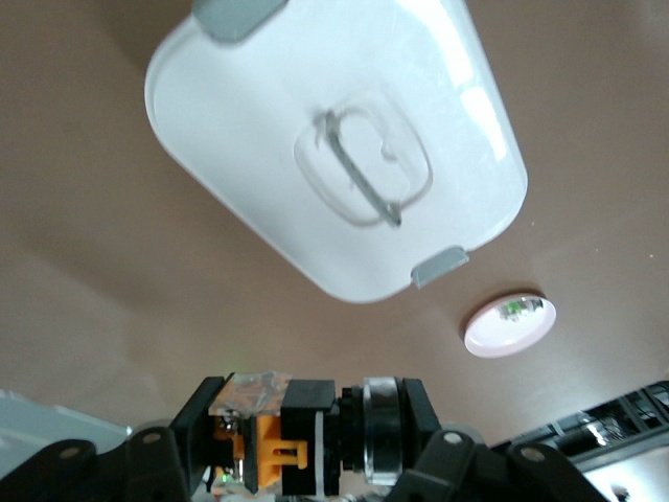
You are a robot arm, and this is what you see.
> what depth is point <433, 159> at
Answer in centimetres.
35.2
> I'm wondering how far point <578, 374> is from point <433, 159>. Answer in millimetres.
939
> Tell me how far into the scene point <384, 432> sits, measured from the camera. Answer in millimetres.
129
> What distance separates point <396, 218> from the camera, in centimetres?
36.1
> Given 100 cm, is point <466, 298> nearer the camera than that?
Yes.
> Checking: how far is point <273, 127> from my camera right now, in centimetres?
30.9
